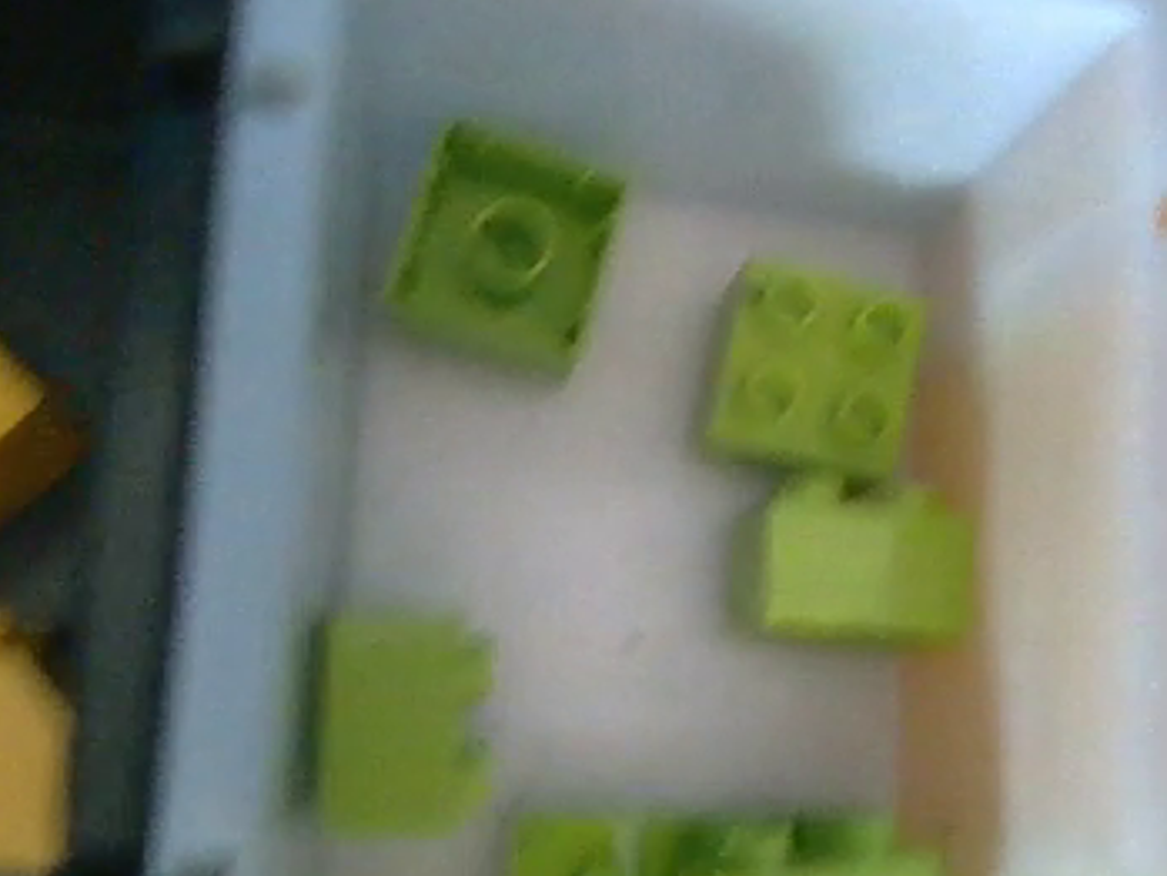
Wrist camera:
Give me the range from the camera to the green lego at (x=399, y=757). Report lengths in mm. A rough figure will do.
roughly 184 millimeters
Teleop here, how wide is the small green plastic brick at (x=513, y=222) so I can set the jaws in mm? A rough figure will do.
roughly 30 millimeters
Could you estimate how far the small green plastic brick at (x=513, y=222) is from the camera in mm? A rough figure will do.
roughly 207 millimeters
